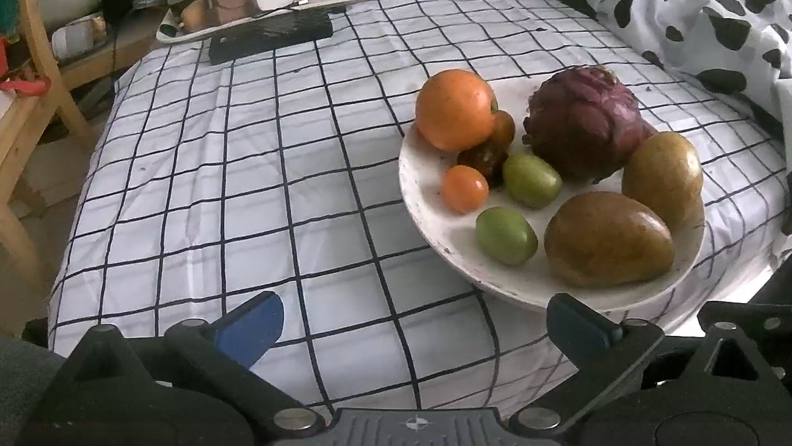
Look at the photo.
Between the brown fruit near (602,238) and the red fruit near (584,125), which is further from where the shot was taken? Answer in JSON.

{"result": "red fruit"}

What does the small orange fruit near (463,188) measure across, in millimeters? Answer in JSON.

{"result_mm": 27}

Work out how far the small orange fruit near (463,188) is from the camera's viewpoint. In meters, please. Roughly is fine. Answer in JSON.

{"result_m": 0.24}

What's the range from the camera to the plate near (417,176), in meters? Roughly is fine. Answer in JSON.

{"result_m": 0.25}

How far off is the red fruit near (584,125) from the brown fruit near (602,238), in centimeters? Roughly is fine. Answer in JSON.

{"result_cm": 7}

